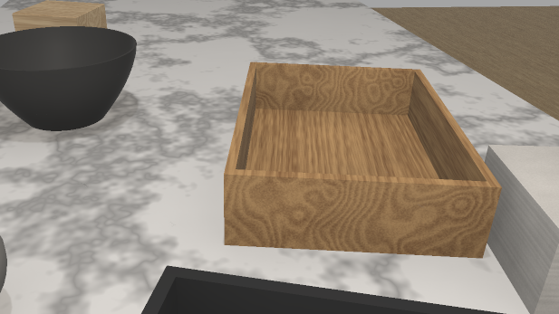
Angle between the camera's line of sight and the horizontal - 28 deg
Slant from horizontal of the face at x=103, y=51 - 68 deg
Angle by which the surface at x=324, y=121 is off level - 0 deg
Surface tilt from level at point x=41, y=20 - 88 deg
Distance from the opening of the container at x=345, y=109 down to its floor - 37 mm
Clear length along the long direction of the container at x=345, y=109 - 164 mm
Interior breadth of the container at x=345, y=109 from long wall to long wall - 121 mm
